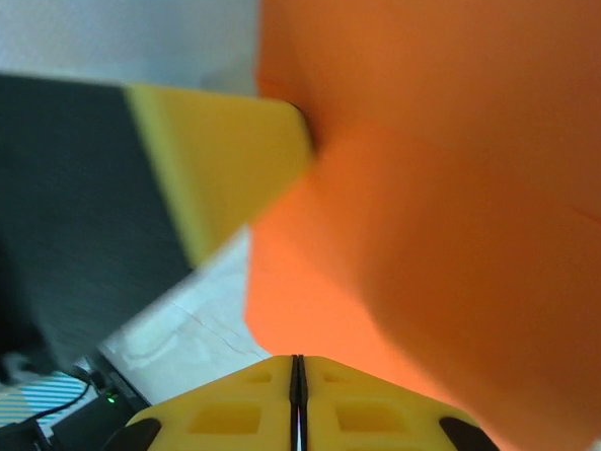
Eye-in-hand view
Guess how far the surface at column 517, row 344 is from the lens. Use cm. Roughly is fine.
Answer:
About 8 cm.
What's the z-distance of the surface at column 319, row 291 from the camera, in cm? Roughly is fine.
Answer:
The surface at column 319, row 291 sits about 12 cm away.
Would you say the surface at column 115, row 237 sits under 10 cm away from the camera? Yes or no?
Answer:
Yes
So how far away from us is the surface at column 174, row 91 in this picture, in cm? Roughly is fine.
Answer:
About 7 cm.
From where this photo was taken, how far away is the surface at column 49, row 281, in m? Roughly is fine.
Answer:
Approximately 0.07 m.
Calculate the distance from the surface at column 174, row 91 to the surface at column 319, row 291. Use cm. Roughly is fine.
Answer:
Straight line: 7 cm.
